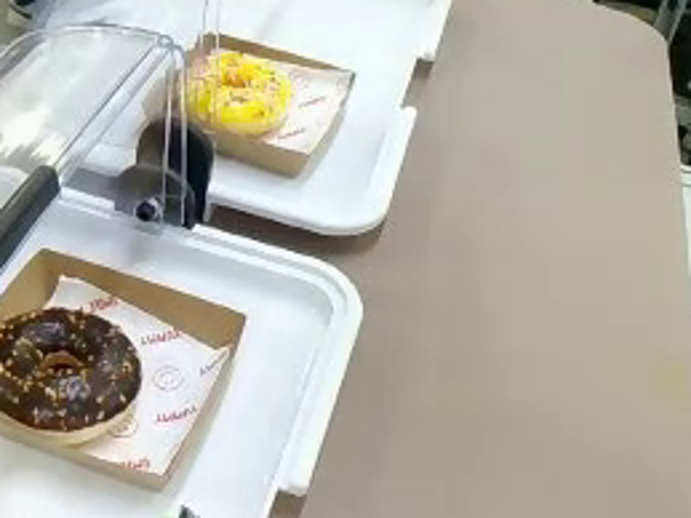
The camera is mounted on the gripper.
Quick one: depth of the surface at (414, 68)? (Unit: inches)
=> 34.0 in.
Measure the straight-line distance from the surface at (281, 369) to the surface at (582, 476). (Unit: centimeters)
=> 19.9 cm.
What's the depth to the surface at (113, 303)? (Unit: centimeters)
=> 59.3 cm.
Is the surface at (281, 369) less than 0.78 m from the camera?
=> Yes.
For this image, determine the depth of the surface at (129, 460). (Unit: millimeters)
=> 523 mm.
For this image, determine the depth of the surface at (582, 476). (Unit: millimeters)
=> 580 mm.
